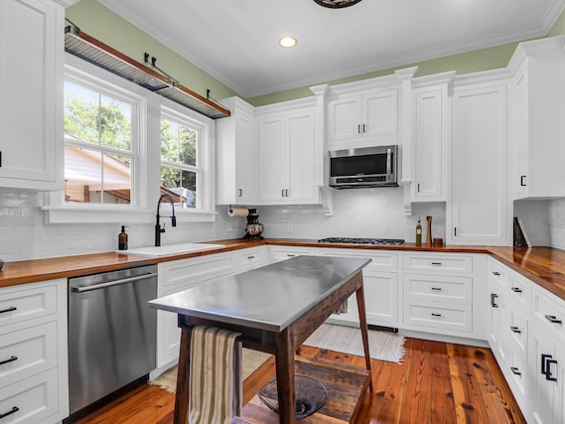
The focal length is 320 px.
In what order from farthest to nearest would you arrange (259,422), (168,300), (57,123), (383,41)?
(383,41) → (57,123) → (259,422) → (168,300)

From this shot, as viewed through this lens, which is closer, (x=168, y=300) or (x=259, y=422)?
(x=168, y=300)

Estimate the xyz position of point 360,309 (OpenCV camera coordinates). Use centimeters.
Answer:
(52, 65, 215)

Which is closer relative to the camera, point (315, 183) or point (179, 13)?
point (179, 13)

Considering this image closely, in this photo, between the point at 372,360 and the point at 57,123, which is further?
the point at 372,360

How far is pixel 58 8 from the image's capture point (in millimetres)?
2009

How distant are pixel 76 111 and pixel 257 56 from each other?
194cm

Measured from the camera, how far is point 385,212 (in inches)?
149

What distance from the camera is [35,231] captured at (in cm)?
216

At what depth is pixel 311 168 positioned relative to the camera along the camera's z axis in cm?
386

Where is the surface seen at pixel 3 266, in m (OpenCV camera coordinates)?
(-1.61, 0.32, 1.85)

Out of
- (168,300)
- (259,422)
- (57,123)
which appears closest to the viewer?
(168,300)

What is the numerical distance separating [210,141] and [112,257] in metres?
2.00

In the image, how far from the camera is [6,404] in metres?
1.54

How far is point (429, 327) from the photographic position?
3.05m

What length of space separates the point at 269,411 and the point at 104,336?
3.54 feet

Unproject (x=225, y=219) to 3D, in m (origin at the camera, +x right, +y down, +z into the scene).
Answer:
(-0.73, 0.10, 4.16)

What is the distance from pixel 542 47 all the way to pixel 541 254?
64.8 inches

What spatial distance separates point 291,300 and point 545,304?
1219 millimetres

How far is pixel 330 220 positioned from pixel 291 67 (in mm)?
1928

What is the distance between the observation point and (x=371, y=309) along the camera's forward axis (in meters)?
3.28

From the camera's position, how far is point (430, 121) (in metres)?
3.28

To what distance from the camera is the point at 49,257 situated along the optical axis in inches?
88.0
